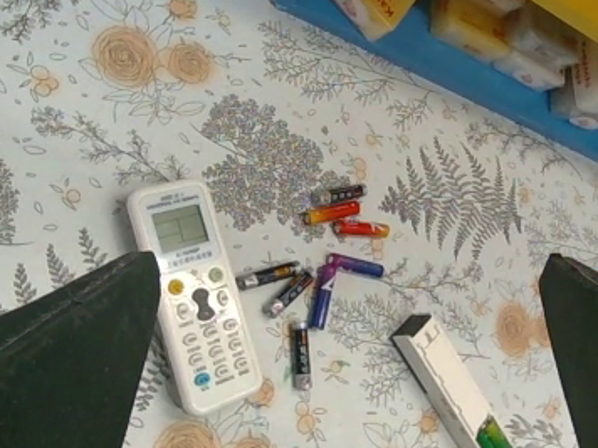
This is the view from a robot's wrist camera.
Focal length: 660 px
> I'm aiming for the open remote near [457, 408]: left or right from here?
Going by the photo, right.
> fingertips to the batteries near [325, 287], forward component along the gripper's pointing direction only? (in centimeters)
14.9 centimeters forward.
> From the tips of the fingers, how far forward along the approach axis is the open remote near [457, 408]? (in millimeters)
98 millimeters from the fingertips.
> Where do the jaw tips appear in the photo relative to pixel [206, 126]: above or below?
The jaw tips appear below pixel [206, 126] in the photo.
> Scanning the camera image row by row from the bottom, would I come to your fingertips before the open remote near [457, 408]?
No.
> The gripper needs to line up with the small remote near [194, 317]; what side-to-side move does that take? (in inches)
Maybe 3.5 inches left.
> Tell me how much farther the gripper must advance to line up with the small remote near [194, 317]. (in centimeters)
Still 9.9 centimeters.
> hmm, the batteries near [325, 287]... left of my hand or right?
Pretty sure it's left.
